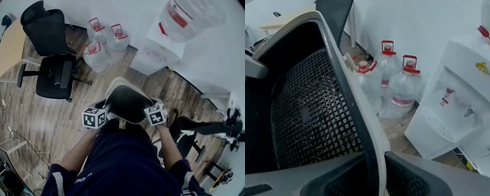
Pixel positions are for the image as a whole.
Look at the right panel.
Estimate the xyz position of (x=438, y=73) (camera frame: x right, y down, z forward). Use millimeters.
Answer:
(284, -98, 409)

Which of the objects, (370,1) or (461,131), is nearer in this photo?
(461,131)

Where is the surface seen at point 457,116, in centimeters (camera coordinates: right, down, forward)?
(38.6, 8.1, 41.2)

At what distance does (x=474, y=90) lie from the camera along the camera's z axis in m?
0.29

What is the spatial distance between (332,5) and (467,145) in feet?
4.86

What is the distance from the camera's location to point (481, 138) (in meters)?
0.52

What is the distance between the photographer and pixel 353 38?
1.79 m

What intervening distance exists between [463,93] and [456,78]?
0.06 m

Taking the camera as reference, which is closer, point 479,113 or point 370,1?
point 479,113

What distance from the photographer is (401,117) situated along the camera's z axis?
1.05m

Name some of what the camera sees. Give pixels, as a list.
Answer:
- container [306,106]

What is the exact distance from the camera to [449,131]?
47.5 cm

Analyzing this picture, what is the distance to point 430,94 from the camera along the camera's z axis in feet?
1.67

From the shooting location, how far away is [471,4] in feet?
1.05

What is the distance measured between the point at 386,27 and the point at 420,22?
42.8cm

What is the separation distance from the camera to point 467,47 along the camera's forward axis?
0.26 meters

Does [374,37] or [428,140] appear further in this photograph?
[374,37]

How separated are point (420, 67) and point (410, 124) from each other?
453mm
